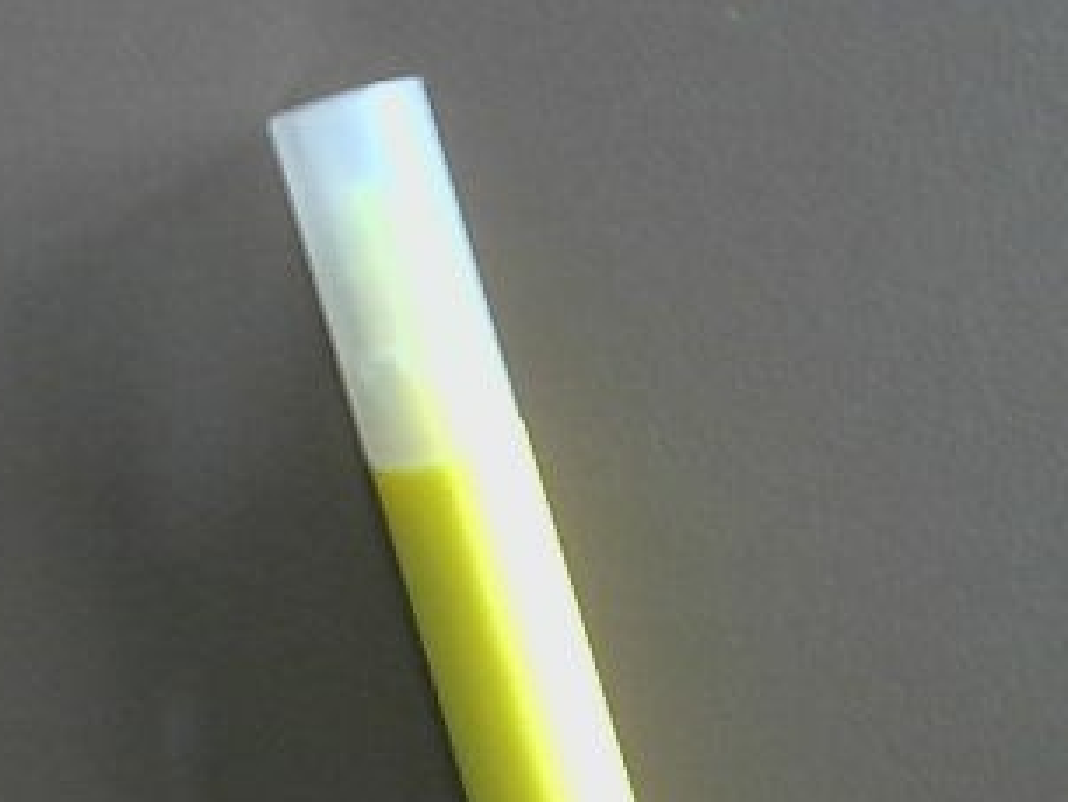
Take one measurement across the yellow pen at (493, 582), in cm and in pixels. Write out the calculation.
Actual size: about 1.5 cm
Endpoints: (413, 606), (561, 563)
Apparent size = sqrt((561 - 413)^2 + (606 - 563)^2) = 154 px
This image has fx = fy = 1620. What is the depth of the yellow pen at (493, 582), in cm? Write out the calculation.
Distance from the camera = focal length * actual size / apparent size = 1620 * 1.5 / 154 = 15.8 cm
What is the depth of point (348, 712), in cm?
16.4
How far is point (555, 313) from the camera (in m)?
0.16
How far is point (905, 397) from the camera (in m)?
0.16
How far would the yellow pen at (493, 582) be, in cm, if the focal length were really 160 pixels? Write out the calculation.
Distance from the camera = focal length * actual size / apparent size = 160 * 1.5 / 154 = 1.6 cm
